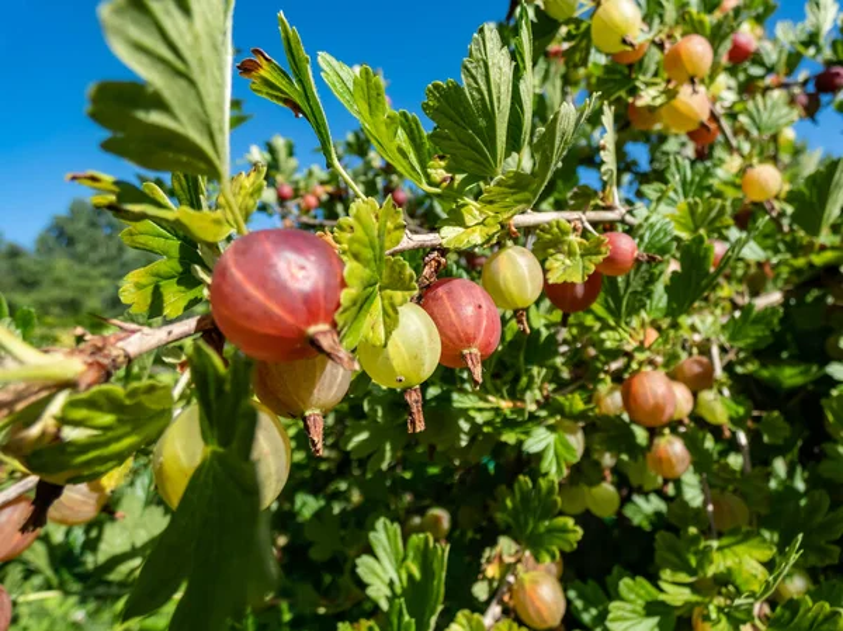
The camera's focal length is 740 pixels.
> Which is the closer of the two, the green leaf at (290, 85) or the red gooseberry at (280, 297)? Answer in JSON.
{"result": "red gooseberry"}
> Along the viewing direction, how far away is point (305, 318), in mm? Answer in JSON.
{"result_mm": 116}
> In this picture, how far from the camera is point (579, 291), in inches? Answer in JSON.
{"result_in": 7.6}
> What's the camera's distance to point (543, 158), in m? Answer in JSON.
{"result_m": 0.152}
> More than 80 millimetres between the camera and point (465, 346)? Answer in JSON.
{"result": true}
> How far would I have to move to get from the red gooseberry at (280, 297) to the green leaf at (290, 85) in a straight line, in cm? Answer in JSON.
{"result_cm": 6.3}
